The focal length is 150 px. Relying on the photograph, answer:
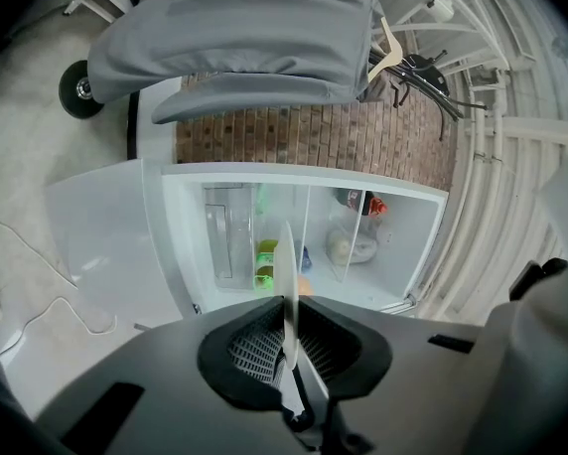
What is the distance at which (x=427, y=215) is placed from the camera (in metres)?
0.392

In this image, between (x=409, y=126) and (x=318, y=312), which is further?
(x=409, y=126)

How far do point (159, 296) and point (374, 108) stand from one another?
1346 millimetres

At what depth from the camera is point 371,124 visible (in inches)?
29.15

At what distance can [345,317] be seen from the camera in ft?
0.234

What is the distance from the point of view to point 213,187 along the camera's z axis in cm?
38.9

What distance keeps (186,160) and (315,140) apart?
0.761 m

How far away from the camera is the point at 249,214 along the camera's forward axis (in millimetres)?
437

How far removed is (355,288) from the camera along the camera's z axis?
1.865 feet

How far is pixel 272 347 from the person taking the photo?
0.094 m

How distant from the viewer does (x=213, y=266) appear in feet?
1.617

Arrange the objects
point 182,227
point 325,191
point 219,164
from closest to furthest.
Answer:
1. point 219,164
2. point 182,227
3. point 325,191

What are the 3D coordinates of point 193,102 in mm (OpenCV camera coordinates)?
(-241, -321, 288)

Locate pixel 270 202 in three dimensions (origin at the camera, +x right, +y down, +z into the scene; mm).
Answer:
(-67, -126, 735)

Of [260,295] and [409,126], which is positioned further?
[409,126]

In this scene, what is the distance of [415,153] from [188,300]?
152.6cm

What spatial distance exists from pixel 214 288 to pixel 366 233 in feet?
2.451

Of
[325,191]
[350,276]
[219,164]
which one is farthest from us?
[325,191]

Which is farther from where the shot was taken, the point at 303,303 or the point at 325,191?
the point at 325,191

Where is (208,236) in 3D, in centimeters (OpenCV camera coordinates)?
(-24.1, 3.1, 45.0)

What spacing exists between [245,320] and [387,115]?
1.237 m

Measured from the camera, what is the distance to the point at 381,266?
2.020 ft

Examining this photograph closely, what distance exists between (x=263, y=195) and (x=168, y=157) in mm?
603
